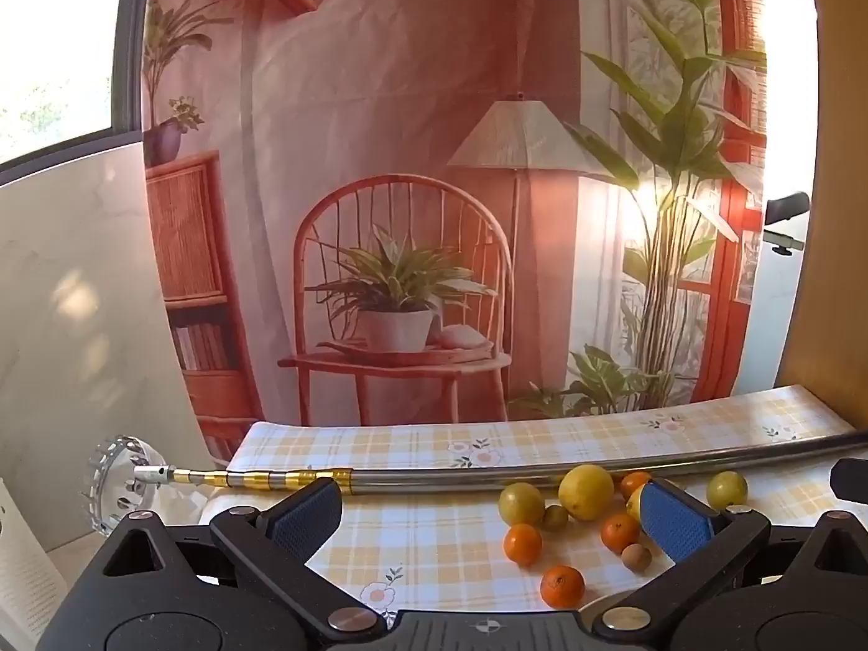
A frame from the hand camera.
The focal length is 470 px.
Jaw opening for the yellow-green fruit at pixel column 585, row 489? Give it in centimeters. Best guess: 5.7 cm.
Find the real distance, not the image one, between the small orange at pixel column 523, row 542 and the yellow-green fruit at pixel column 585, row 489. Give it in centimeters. ~8.4 cm
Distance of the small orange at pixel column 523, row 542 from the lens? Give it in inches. Looks like 15.9 in.
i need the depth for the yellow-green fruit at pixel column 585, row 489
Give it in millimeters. 441 mm.
